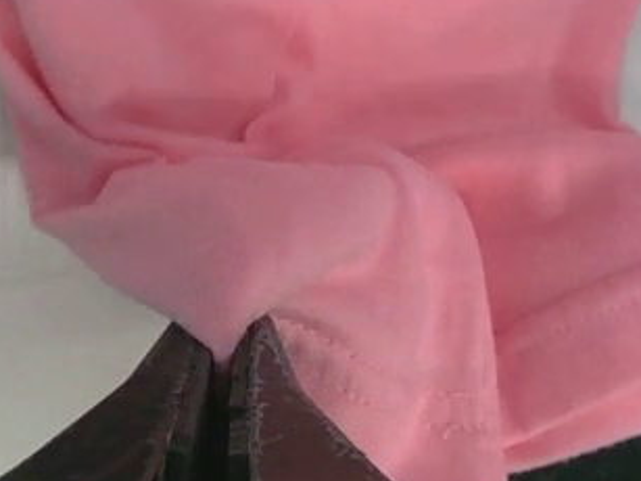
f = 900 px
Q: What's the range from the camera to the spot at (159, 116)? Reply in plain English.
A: The spot at (159, 116) lies at roughly 196 millimeters from the camera.
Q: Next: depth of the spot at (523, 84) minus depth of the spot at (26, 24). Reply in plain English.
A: Relative to the spot at (26, 24), the spot at (523, 84) is further back by 83 millimeters.
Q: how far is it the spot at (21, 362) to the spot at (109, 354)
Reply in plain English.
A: The distance of the spot at (21, 362) from the spot at (109, 354) is about 23 millimeters.
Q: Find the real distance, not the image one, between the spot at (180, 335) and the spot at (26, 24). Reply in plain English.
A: The straight-line distance between the spot at (180, 335) and the spot at (26, 24) is 85 millimeters.
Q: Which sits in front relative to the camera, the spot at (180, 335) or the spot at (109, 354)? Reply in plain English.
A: Of the spot at (180, 335) and the spot at (109, 354), the lower depth value goes to the spot at (180, 335).
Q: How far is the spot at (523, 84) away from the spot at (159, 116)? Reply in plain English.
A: The Euclidean distance from the spot at (523, 84) to the spot at (159, 116) measures 114 millimeters.
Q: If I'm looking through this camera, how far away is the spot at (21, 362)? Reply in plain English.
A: Seen from the camera, the spot at (21, 362) lies at a depth of 222 millimeters.
